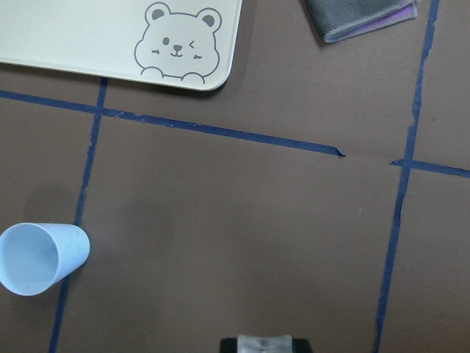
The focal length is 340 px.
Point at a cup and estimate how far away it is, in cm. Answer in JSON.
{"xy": [40, 253], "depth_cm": 42.5}
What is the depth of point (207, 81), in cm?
43.4
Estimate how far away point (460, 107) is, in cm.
40.6
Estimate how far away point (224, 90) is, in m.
0.43
